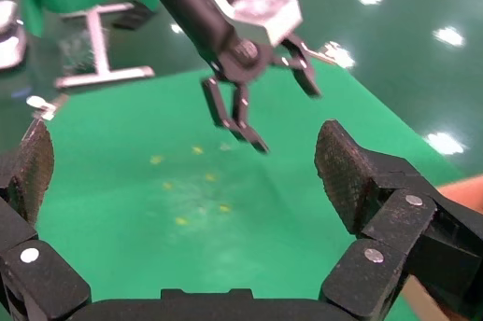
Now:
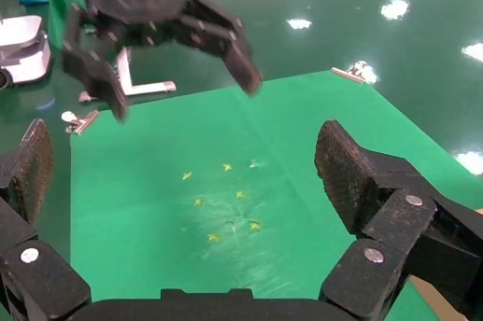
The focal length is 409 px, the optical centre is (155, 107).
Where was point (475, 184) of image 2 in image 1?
[442, 163]
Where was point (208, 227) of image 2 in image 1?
[177, 210]
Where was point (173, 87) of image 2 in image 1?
[151, 72]
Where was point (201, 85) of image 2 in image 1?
[176, 69]
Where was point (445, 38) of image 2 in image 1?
[418, 22]
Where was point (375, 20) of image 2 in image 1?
[351, 5]
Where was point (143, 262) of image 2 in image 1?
[110, 248]
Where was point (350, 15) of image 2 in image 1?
out of view
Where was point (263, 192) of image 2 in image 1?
[234, 175]
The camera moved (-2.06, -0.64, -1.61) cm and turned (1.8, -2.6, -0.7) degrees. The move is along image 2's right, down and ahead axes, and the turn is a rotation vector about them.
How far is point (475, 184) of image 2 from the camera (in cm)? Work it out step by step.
In image 1: (442, 163)
Lens distortion: small
With the camera's turn undone = (442, 163) rotated by (-1.8, 2.6, 0.7) degrees = (471, 182)
Parallax in x = 471 − 475 = -4 px, too small to triangulate
Depth by eye ≈ 58.2 cm
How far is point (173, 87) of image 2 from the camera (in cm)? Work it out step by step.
In image 1: (151, 72)
Lens distortion: small
With the camera's turn undone = (151, 72) rotated by (-1.8, 2.6, 0.7) degrees = (170, 85)
Parallax in x = 170 − 173 = -3 px, too small to triangulate
Depth by eye ≈ 215.1 cm
